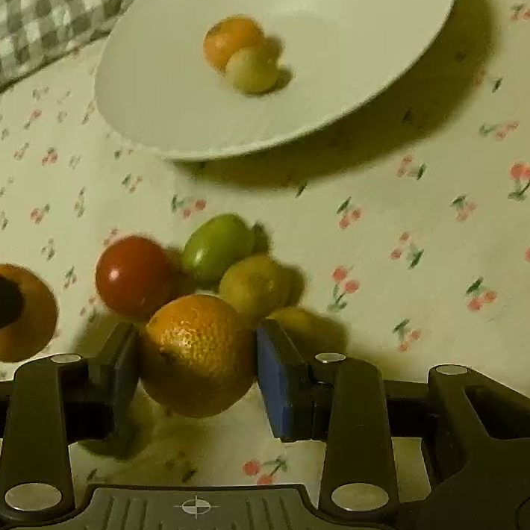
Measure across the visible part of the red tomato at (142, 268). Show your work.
True size ≈ 3.7 cm
Opposite edges: (104, 303), (165, 249)
Apparent size = √((165 − 104)² + (303 − 249)²) = 81 px
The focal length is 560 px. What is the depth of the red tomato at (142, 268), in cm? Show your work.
Distance from the camera = focal length × true size / apparent size = 560 × 3.7 / 81 = 25.6 cm
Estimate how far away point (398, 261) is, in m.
0.206
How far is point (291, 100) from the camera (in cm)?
27.4
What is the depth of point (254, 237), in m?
0.248
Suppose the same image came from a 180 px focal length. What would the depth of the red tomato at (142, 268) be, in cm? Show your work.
Distance from the camera = focal length × true size / apparent size = 180 × 3.7 / 81 = 8.2 cm
